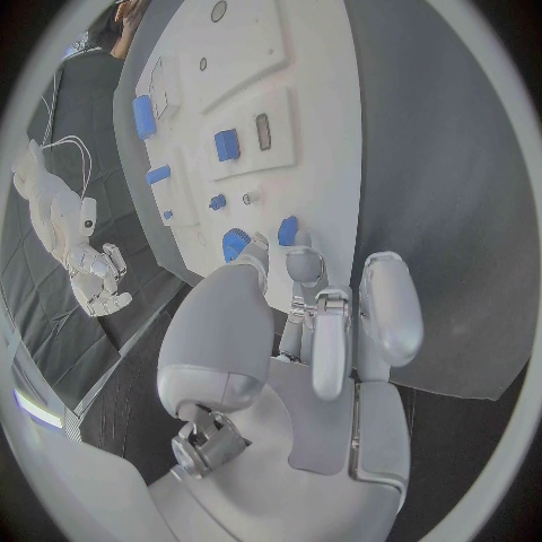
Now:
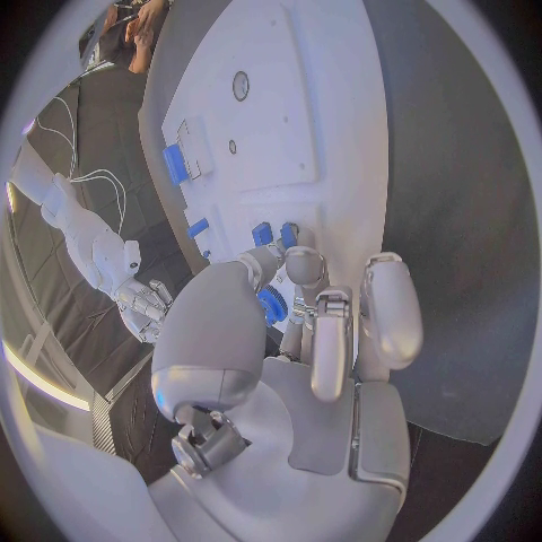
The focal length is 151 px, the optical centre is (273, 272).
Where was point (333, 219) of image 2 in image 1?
[305, 100]
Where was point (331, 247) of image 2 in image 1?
[305, 134]
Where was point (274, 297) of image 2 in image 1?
[241, 237]
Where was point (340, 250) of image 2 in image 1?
[316, 133]
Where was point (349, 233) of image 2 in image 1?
[324, 110]
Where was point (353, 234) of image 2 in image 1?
[329, 109]
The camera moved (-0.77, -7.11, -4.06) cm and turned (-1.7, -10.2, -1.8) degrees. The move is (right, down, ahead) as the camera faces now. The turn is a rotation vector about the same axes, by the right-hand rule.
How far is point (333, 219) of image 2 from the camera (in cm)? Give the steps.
Same point in image 1: (305, 100)
Lens distortion: too large to triangulate
Depth by eye ≈ 11.7 cm
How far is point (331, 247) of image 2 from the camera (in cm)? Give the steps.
Same point in image 1: (305, 134)
Lens distortion: too large to triangulate
Depth by eye ≈ 13.2 cm
